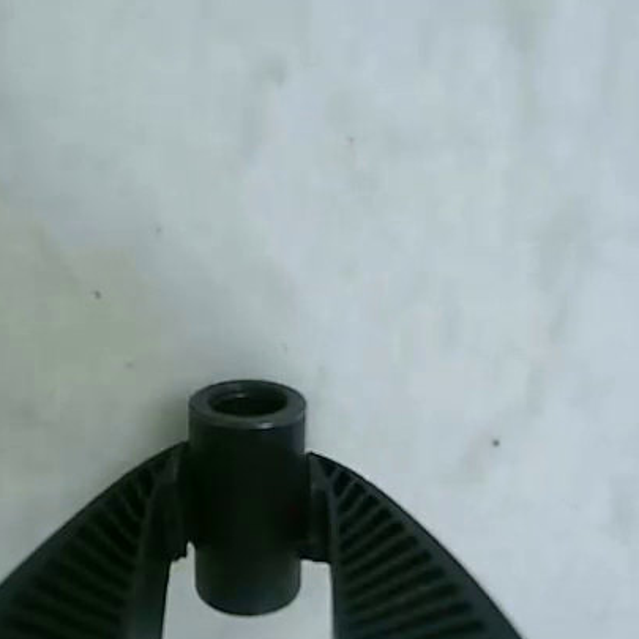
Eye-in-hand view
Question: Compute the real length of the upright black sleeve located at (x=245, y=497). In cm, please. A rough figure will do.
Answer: 4 centimetres

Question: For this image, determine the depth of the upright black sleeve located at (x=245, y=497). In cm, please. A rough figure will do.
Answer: 11 centimetres

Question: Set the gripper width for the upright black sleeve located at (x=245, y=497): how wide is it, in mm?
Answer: 22 millimetres

